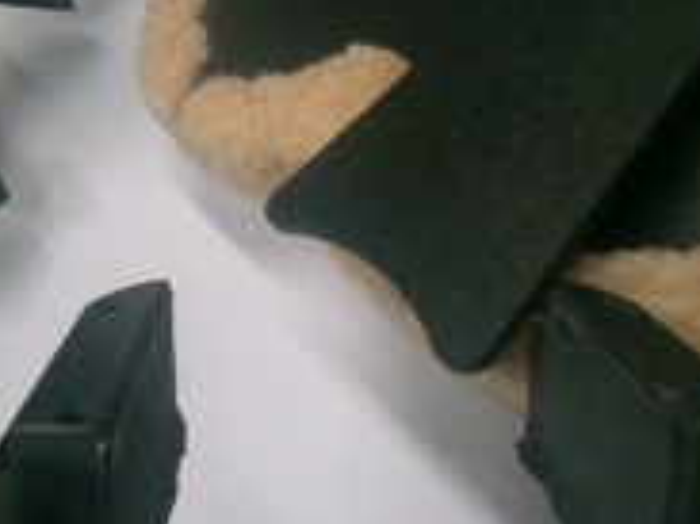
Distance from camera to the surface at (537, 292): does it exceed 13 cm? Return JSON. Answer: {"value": false}
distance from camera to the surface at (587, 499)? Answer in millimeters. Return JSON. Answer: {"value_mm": 84}
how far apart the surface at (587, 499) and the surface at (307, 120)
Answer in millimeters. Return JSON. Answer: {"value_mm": 98}
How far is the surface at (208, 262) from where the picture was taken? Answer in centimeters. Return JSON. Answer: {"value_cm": 20.0}
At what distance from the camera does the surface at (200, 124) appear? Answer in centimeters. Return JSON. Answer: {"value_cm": 18.2}
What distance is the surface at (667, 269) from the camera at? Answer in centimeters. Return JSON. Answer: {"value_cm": 10.0}
